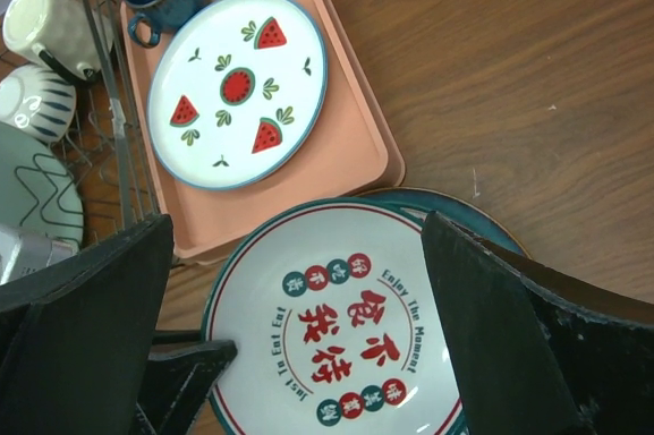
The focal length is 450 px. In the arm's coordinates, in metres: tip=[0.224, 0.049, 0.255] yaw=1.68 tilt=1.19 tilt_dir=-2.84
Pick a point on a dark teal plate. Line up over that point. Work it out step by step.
Dark teal plate: at (416, 202)
Spot straight below the gripper: (412, 260)
Offset right in the picture ~ 0.000 m
Offset up in the picture ~ 0.045 m
Picture right, in the arm's axes = (cos(yaw), sin(yaw)) = (cos(1.68), sin(1.68)) = (-0.109, 0.994)
Picture up, in the arm's axes = (-sin(yaw), cos(yaw)) = (-0.994, -0.109)
Move = offset right * picture right + offset up * picture up = 0.000 * (-0.109, 0.994) + 0.045 * (-0.994, -0.109) = (-0.045, -0.005) m
Target = tip + move = (0.224, 0.049) + (-0.045, -0.005) = (0.179, 0.044) m
Length of the move = sqrt((-0.045)**2 + (-0.005)**2) = 0.045 m
Lined up already (within 0.02 m)? 0.045 >= 0.02, so no
